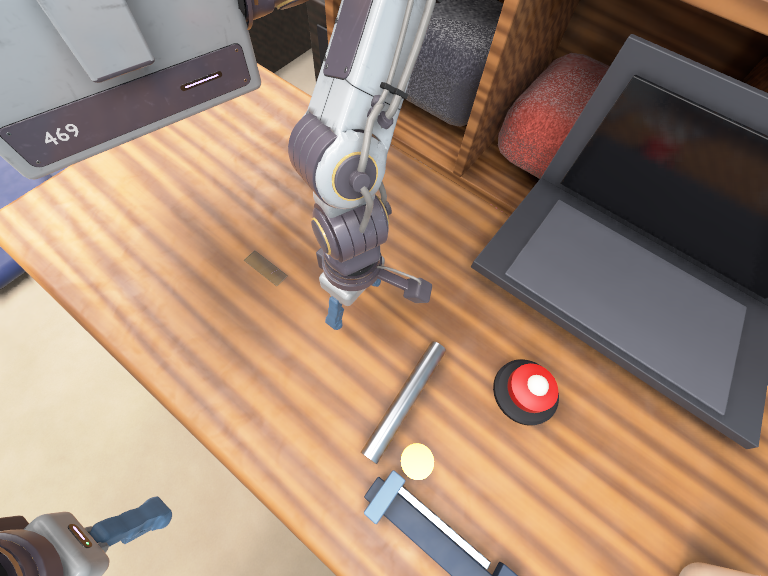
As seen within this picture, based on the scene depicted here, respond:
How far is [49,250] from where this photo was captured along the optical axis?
0.609 metres

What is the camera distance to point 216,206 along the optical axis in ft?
2.175

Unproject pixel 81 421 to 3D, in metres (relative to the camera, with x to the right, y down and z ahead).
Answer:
(-0.968, 0.427, 1.216)

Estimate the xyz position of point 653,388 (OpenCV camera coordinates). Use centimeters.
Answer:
(39.7, 14.8, 56.0)

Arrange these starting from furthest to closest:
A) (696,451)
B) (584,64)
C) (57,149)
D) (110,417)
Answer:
(110,417) → (584,64) → (696,451) → (57,149)

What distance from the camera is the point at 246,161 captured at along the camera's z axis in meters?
0.711

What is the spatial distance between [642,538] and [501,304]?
0.344m

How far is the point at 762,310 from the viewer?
620 mm

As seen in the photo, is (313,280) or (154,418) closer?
(313,280)

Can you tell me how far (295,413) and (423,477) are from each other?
0.620 ft

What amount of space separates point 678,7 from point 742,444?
0.821 metres

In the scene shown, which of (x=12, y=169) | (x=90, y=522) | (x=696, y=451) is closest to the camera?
(x=696, y=451)

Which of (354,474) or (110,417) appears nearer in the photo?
(354,474)

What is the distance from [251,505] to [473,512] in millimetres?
912

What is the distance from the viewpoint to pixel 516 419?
0.522 m

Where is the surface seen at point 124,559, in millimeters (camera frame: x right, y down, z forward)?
(-728, 762, 1066)

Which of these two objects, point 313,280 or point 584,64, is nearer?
point 313,280

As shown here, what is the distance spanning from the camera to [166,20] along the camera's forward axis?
39.1 centimetres

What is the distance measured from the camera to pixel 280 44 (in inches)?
75.47

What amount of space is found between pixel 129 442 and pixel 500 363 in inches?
48.02

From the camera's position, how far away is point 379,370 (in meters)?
0.551

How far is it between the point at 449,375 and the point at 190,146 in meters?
0.631

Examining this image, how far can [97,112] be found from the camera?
414 mm
